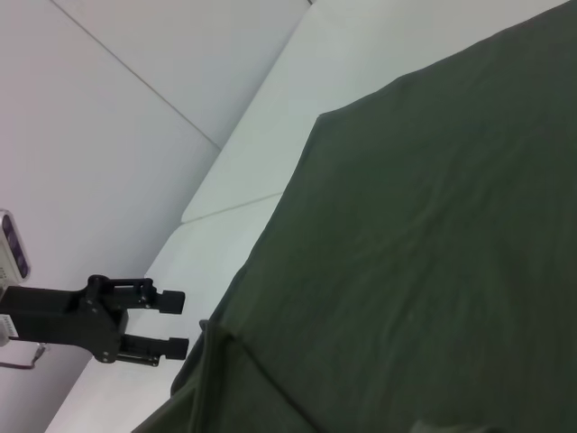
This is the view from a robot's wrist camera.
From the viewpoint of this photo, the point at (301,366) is 43.5 cm away.
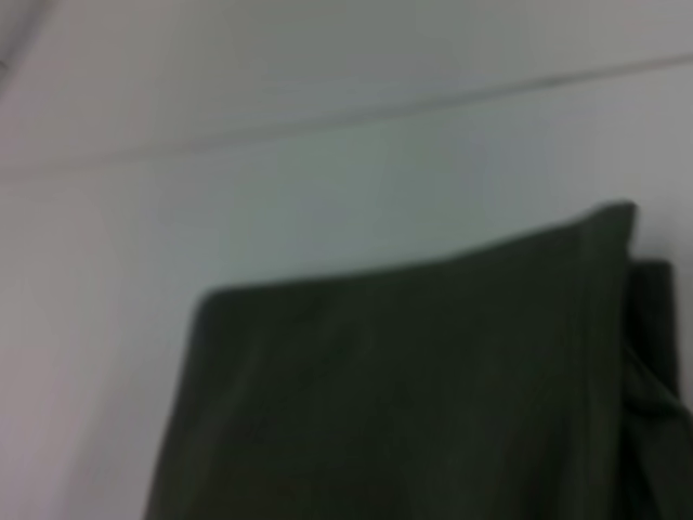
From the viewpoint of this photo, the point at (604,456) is 24.3 cm away.
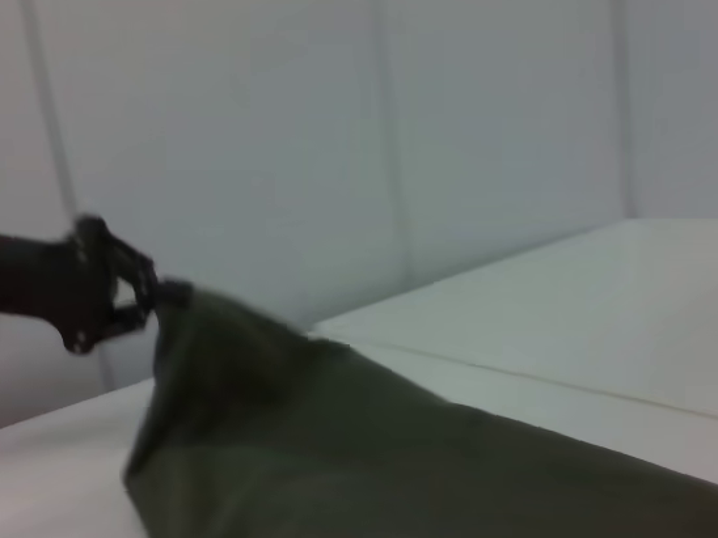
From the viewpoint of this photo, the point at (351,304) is 98.3 cm away.
